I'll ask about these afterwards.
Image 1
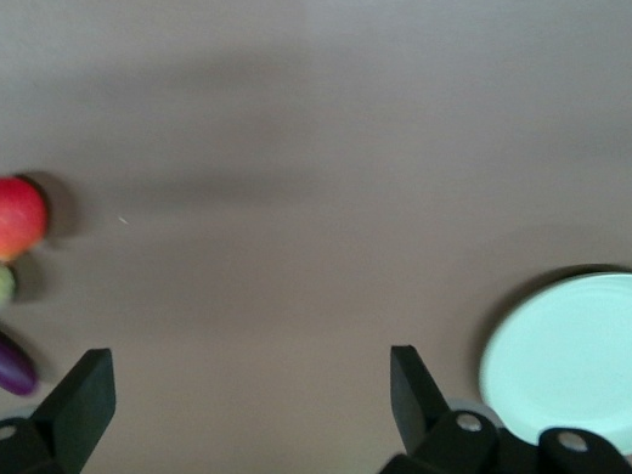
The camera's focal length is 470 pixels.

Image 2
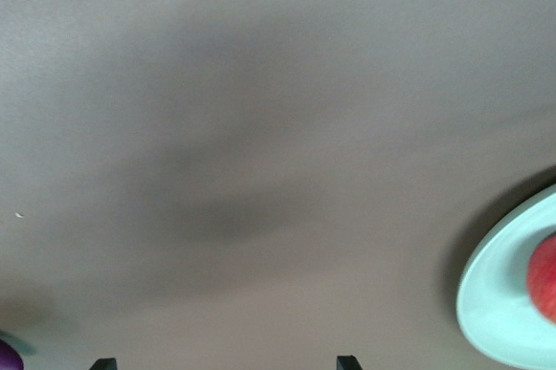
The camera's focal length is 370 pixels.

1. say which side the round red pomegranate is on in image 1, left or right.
left
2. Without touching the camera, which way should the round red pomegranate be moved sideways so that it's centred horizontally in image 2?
left
